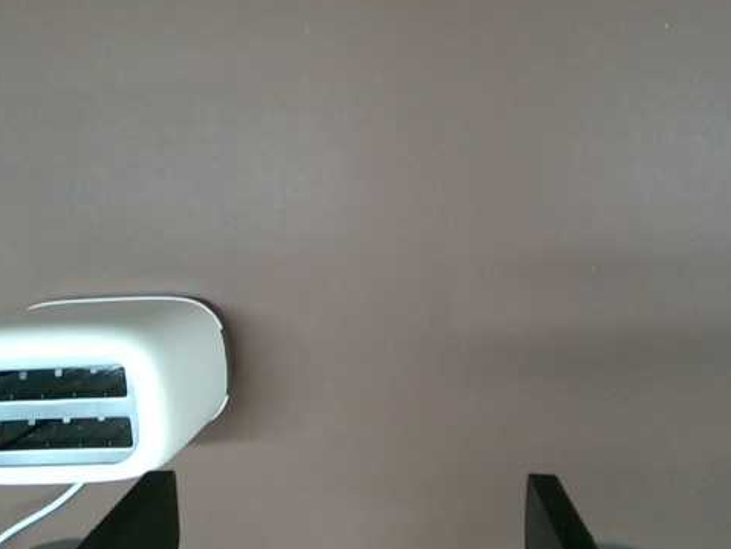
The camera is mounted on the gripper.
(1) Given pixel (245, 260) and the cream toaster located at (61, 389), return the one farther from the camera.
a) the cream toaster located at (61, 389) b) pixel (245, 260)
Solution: b) pixel (245, 260)
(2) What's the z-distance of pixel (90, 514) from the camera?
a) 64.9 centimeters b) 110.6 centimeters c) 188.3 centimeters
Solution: a) 64.9 centimeters
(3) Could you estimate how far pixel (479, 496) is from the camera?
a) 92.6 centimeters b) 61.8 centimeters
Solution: b) 61.8 centimeters
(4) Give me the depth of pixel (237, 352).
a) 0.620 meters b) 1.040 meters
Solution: a) 0.620 meters
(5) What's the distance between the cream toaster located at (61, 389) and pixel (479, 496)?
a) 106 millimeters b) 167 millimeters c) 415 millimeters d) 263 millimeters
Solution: c) 415 millimeters
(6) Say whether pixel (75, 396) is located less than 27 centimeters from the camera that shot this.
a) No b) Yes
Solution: a) No
